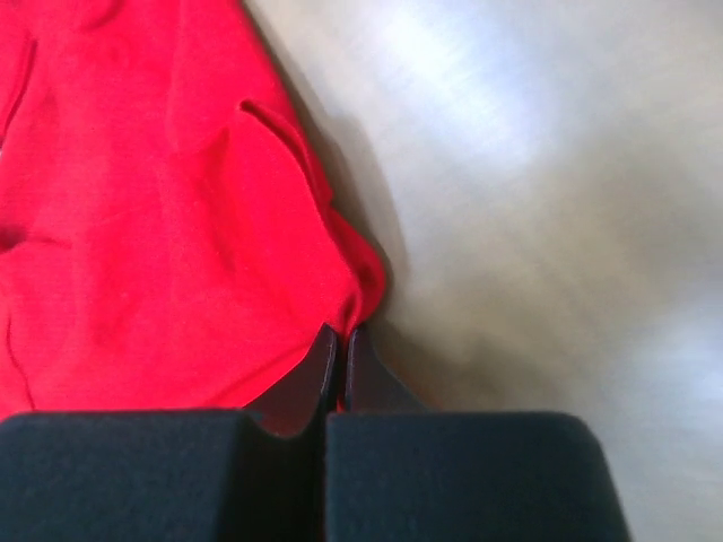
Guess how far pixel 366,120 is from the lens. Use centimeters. About 13.7 cm
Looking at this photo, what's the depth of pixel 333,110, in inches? About 5.6 in
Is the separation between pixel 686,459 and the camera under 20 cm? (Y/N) Y
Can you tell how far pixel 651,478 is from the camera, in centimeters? About 12.2 cm
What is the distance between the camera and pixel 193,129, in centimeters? About 16.0 cm
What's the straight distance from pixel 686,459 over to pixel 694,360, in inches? About 1.1 in
